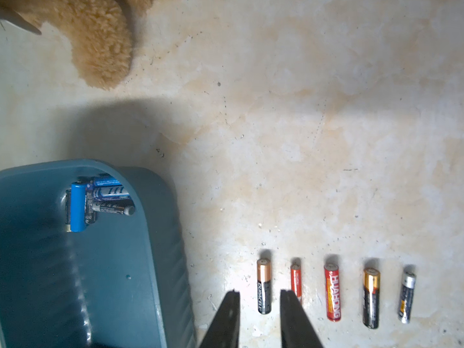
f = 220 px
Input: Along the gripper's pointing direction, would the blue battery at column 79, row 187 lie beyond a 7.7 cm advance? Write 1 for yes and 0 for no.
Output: 1
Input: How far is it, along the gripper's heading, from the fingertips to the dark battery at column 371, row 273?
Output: 8.0 cm
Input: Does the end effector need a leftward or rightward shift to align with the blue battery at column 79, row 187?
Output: Left
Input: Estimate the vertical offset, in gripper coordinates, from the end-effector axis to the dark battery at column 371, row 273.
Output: Down: 6.9 cm
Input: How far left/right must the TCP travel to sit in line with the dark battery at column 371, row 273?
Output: Right: 10.5 cm
